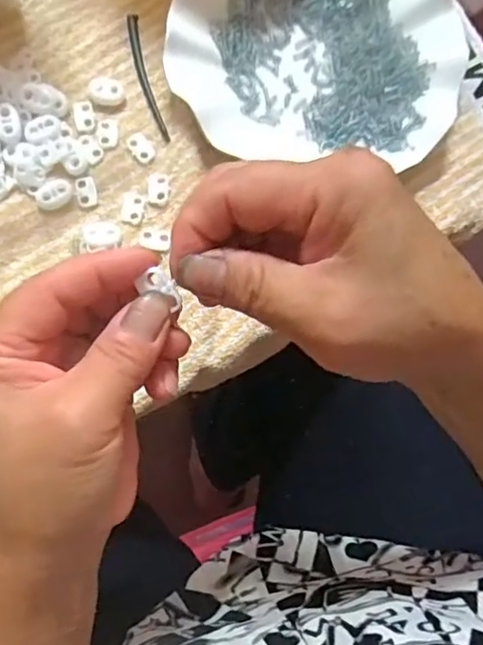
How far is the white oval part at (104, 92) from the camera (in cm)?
35.2
